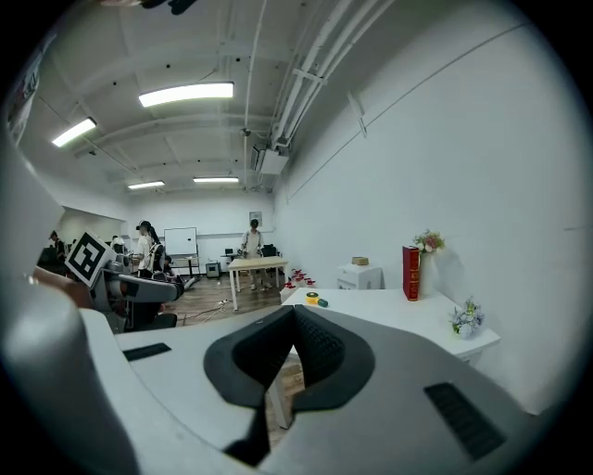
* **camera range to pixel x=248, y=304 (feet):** 8
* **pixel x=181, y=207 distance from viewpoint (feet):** 14
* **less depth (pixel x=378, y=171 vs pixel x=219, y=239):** pixel x=378, y=171
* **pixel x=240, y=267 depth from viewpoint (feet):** 7
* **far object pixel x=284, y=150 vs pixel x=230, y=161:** pixel x=230, y=161
